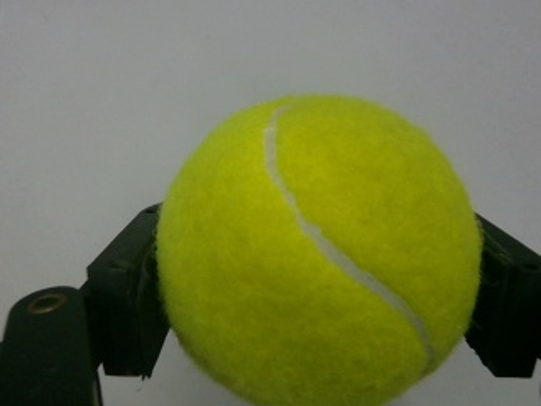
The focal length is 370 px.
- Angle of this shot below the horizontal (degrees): 69 degrees
